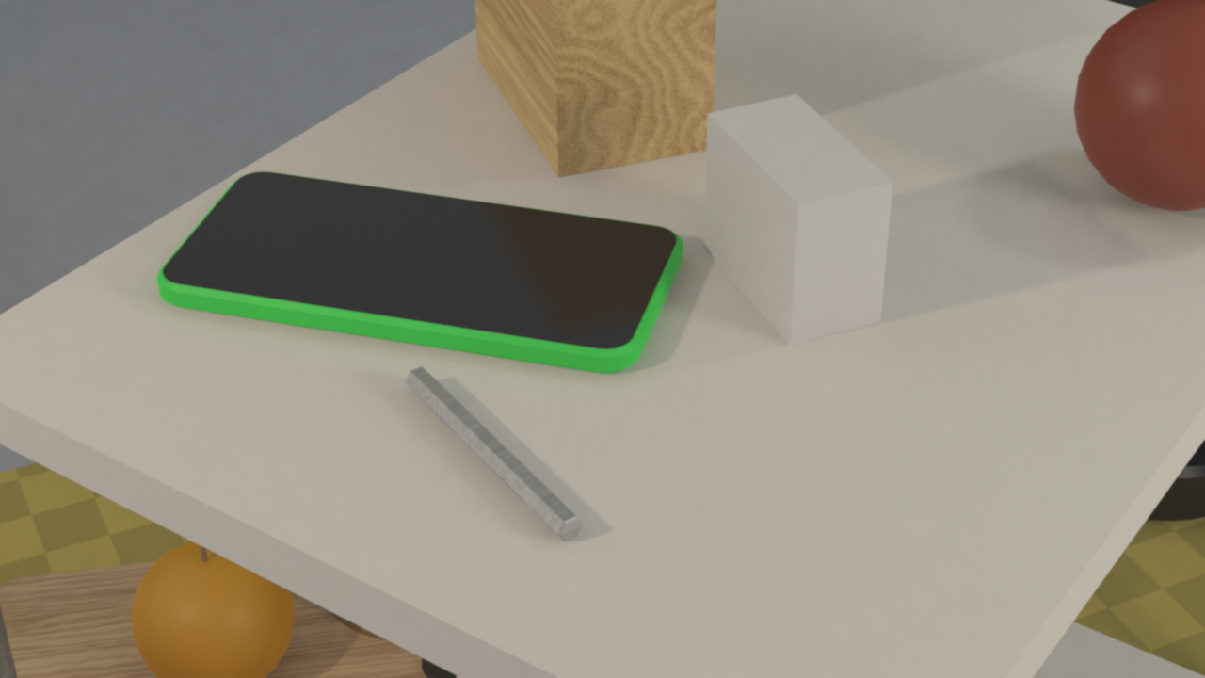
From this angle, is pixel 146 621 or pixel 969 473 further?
pixel 146 621

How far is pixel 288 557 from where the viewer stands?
19.89 inches

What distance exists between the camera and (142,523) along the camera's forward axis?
1.01 meters

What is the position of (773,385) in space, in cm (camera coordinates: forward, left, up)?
(55.7, -4.8, -1.3)

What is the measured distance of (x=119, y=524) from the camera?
100.8 cm

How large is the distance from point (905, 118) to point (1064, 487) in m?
0.20

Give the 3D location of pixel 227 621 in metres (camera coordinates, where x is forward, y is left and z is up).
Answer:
(0.868, 0.163, -0.123)

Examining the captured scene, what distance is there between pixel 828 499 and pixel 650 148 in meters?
0.18

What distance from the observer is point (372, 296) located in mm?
580

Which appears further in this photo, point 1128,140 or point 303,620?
point 303,620

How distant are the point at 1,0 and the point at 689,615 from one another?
2.80 metres

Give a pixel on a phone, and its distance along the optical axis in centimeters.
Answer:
(427, 270), 59.1 centimeters

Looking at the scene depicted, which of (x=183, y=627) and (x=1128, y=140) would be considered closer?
(x=1128, y=140)

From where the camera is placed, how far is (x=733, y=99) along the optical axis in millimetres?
696

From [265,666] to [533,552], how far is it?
0.42 meters

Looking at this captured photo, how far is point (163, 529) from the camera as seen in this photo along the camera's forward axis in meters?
1.00

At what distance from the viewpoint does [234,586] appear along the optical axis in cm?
87.5

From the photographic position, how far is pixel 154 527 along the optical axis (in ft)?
3.30
